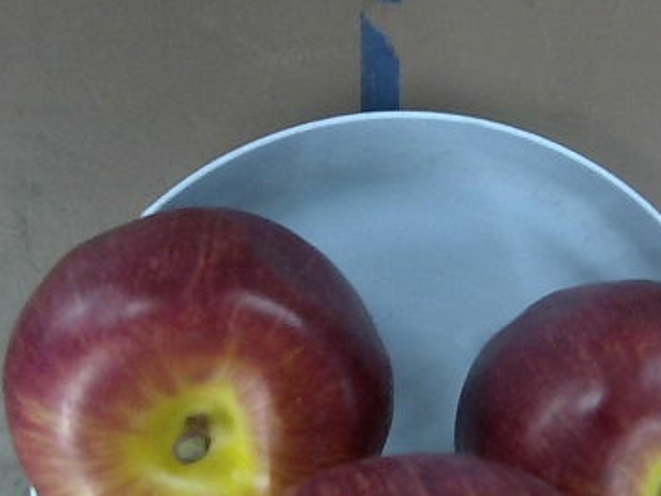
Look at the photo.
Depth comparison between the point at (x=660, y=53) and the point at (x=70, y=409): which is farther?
The point at (x=660, y=53)
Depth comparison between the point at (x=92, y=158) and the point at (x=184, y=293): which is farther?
The point at (x=92, y=158)
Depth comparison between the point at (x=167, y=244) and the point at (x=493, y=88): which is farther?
The point at (x=493, y=88)
